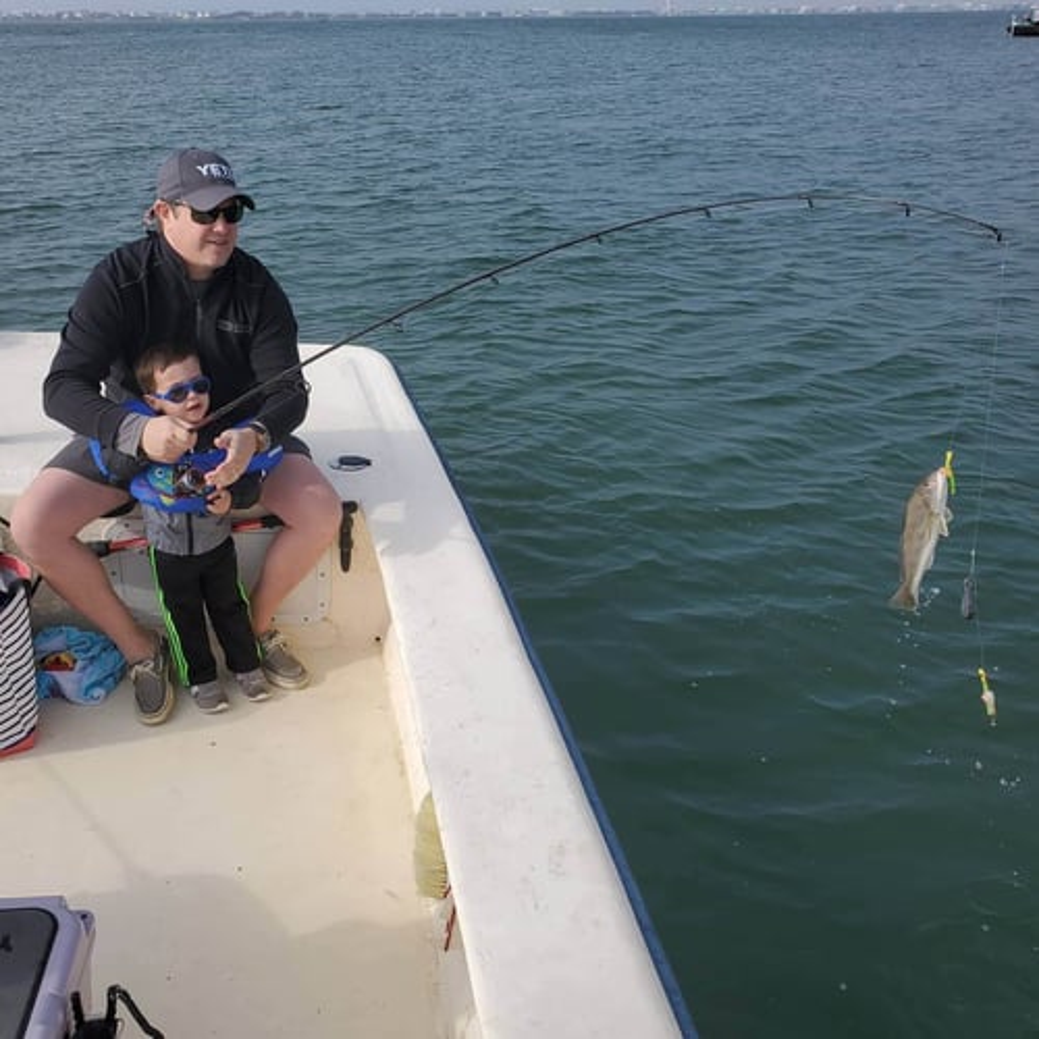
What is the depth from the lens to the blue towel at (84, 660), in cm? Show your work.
Opposite edges: (36, 664), (125, 665)
Real size across the line of sight: about 26.5 cm
Size in the image = sqrt((125 - 36)^2 + (665 - 664)^2) = 89 px
Focal length: about 1060 px
Distance from the camera = focal length * real size / size in the image = 1060 * 26.5 / 89 = 315.6 cm
